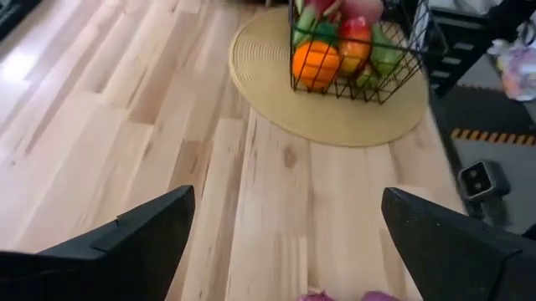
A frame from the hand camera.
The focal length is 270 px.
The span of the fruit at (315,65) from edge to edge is 7.2 centimetres.
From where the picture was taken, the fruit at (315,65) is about 40.0 centimetres away.
